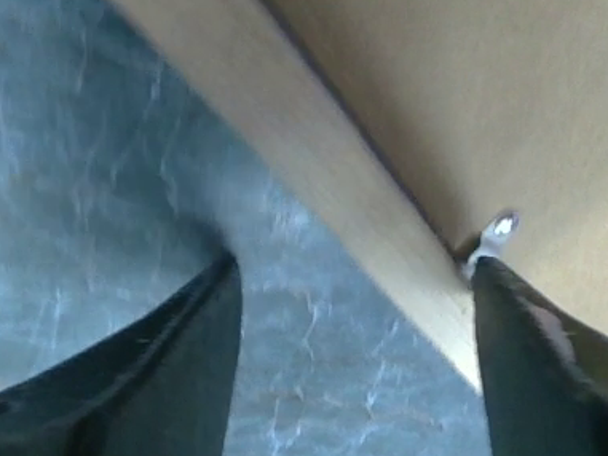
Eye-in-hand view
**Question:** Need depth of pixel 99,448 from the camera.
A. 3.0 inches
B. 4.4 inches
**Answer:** A

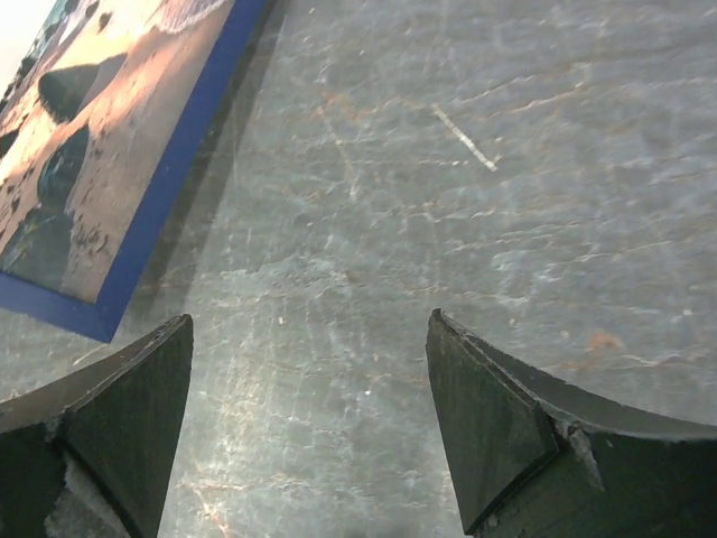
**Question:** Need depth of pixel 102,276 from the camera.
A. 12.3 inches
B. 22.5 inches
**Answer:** A

